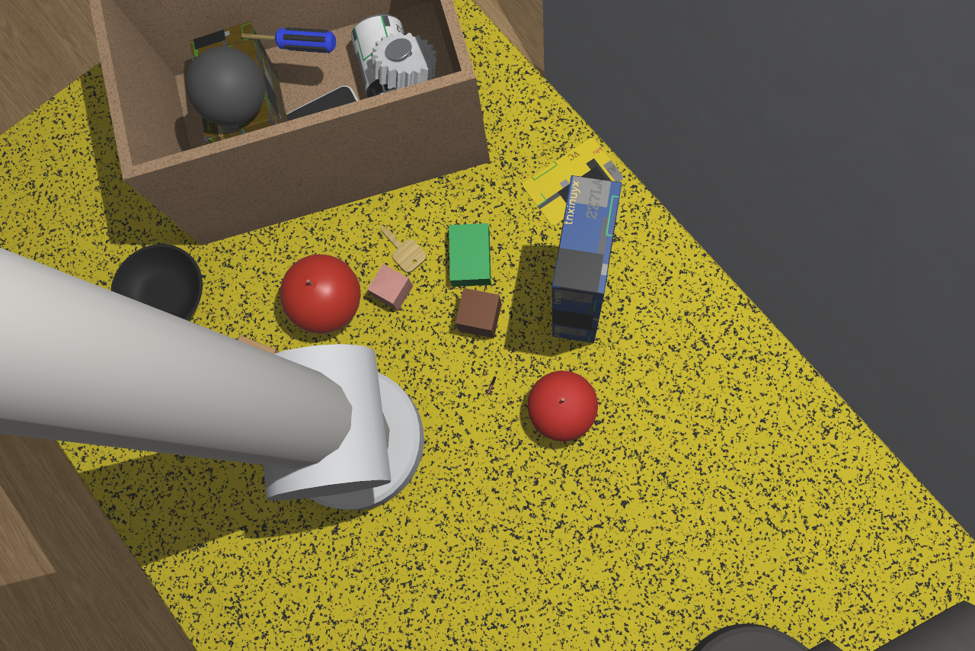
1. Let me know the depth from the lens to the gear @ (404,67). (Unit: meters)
roughly 0.830 m
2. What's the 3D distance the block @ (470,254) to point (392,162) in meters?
roughly 0.112 m
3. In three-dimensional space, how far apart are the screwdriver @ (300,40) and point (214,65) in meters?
roughly 0.109 m
